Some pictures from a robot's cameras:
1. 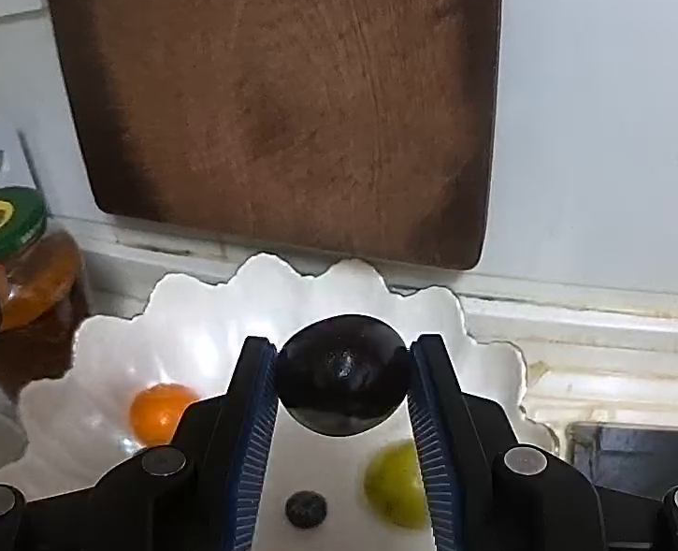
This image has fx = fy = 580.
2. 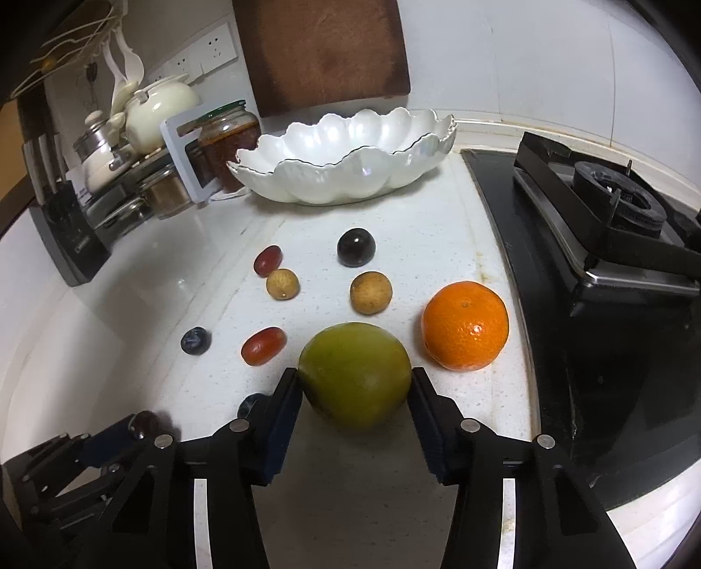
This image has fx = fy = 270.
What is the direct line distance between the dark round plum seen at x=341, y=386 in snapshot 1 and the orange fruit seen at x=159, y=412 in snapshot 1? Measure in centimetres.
24.0 centimetres
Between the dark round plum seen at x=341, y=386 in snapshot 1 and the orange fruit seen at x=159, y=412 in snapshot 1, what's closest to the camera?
the dark round plum
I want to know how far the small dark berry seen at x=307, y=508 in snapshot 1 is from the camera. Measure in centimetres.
29.1 centimetres
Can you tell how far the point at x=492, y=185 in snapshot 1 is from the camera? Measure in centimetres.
32.2 centimetres
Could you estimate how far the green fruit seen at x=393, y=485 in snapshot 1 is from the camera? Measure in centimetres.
27.3 centimetres
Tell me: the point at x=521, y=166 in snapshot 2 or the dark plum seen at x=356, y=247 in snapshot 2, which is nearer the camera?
the dark plum seen at x=356, y=247 in snapshot 2
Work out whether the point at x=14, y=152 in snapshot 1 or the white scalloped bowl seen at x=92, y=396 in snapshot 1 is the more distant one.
the point at x=14, y=152 in snapshot 1
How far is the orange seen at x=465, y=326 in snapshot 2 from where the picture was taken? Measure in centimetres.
11.2 centimetres
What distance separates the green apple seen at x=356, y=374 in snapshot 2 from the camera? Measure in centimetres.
9.5 centimetres
